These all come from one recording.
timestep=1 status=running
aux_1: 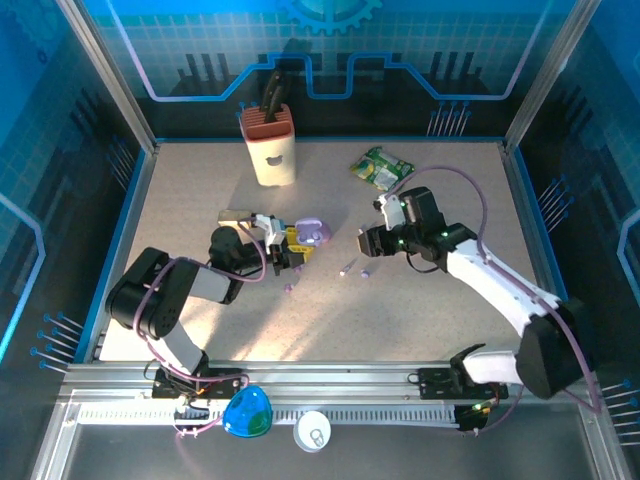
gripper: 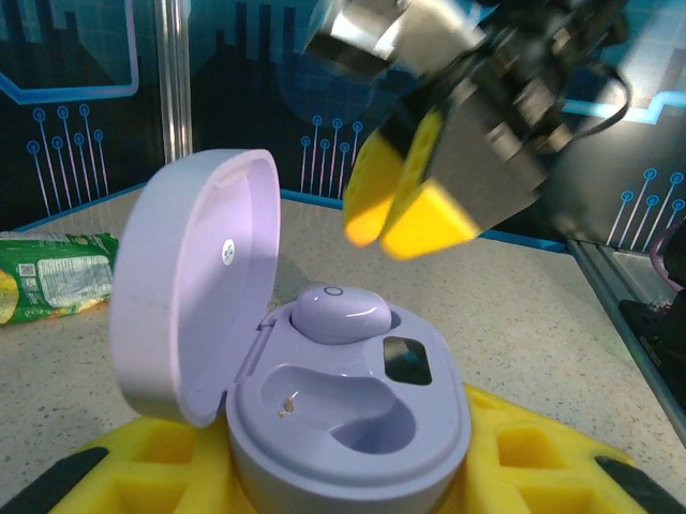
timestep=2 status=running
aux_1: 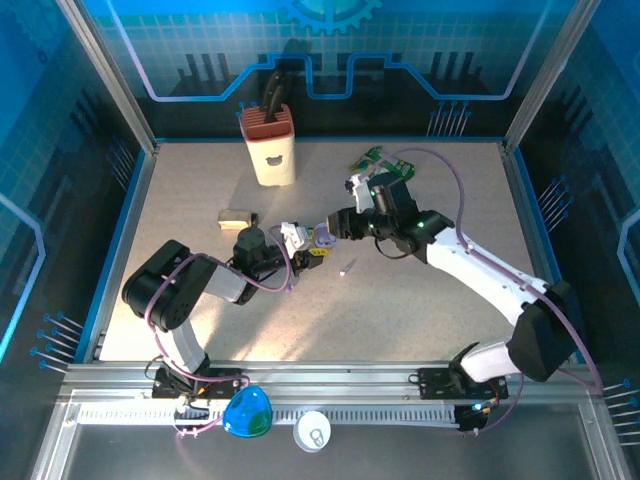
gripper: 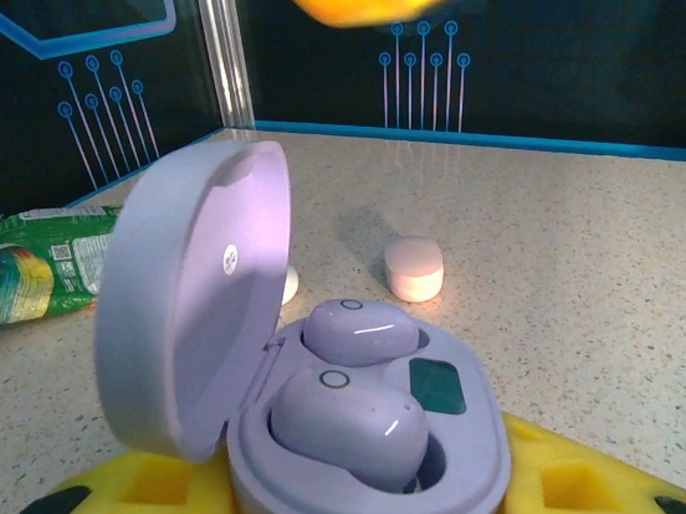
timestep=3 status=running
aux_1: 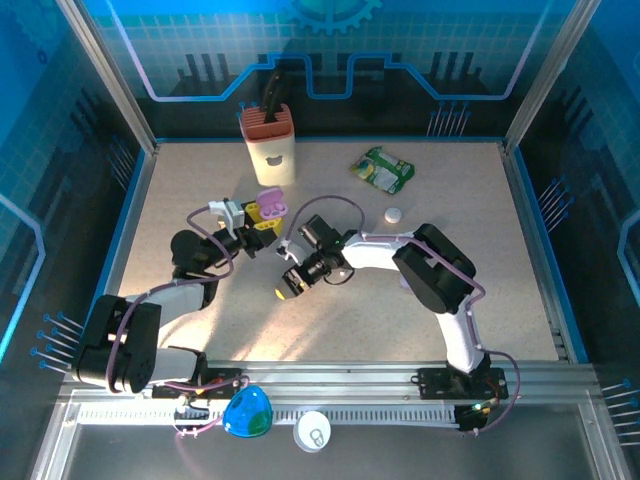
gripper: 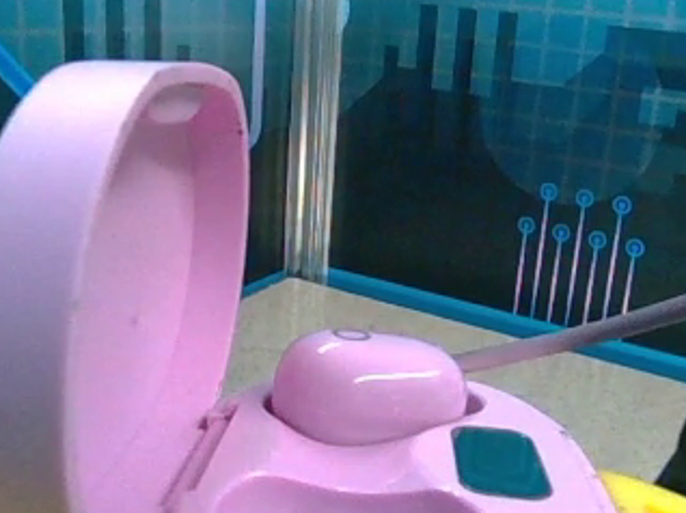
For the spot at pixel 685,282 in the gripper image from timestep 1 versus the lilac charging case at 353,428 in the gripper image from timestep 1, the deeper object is the spot at pixel 685,282 in the gripper image from timestep 1.
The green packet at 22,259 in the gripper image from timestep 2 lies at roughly 35.8 centimetres from the camera.
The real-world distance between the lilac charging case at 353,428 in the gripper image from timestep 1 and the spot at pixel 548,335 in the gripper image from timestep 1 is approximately 42.2 centimetres.
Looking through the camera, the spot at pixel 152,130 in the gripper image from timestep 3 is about 7.8 centimetres away.
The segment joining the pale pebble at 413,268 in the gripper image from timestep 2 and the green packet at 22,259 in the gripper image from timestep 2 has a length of 28.3 centimetres.
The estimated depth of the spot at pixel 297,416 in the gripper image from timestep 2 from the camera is 6.1 centimetres.
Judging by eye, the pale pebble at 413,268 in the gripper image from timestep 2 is 33.2 centimetres from the camera.
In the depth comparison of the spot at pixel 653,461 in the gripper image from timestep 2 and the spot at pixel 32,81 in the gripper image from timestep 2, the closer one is the spot at pixel 653,461 in the gripper image from timestep 2.
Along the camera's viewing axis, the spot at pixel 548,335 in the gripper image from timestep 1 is 42.9 centimetres out.
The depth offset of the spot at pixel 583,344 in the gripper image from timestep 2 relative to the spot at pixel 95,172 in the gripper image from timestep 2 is -31.0 centimetres.
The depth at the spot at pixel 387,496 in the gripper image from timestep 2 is 5.4 centimetres.
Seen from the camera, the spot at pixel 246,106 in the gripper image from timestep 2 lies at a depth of 79.2 centimetres.
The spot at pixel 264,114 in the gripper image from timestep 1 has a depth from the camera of 75.4 centimetres.
